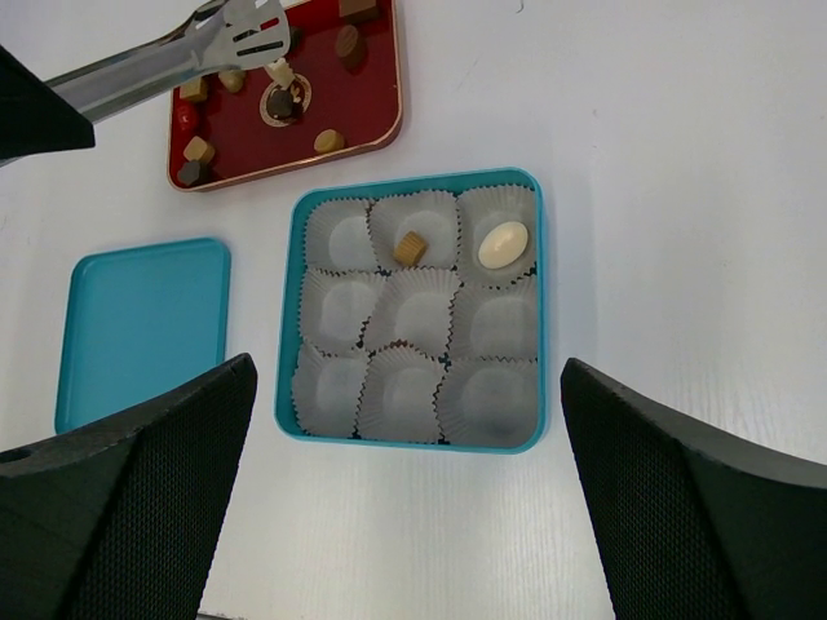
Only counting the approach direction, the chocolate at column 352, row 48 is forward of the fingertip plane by 37.6 cm.
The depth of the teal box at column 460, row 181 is 35.8 cm.
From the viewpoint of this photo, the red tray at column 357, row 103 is 44.5 cm away.
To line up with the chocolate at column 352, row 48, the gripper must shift left.
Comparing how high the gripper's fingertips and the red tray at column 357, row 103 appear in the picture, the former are lower.
